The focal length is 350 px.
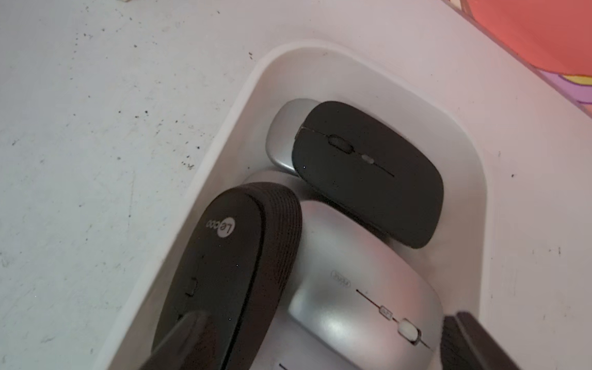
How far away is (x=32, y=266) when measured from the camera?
198 millimetres

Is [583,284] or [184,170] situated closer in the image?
[184,170]

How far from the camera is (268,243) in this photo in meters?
0.161

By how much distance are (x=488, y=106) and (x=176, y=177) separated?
29.2cm

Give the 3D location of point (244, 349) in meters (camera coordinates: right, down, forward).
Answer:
(-0.020, 0.062, 0.156)

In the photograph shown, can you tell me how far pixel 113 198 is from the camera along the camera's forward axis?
0.215m

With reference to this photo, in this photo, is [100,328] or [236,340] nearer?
[236,340]

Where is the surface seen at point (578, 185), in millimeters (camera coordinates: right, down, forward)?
(291, 1, 328)

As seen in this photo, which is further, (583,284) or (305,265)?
(583,284)

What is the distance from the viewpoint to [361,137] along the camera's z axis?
208 millimetres

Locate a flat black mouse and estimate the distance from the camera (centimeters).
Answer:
(366, 171), 20.6 centimeters

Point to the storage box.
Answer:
(366,57)

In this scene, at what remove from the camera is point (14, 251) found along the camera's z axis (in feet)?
0.649

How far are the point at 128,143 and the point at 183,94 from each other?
0.045 m

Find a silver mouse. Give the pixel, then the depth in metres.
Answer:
[361, 310], 0.191 metres

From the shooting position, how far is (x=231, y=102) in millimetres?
251

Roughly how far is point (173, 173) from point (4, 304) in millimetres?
93

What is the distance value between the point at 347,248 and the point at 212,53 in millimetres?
166

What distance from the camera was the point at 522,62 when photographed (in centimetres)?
39.0

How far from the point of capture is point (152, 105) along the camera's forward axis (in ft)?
0.773
